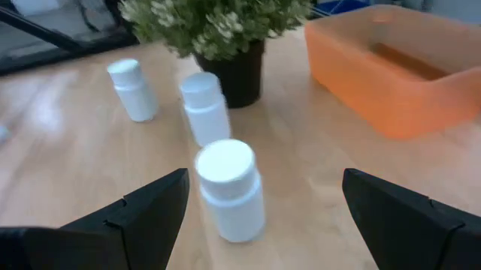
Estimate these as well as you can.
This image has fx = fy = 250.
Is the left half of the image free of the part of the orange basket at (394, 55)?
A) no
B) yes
B)

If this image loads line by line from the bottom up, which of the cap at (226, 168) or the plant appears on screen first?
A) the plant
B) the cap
B)

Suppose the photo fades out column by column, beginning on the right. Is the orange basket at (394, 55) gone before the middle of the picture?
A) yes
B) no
A)

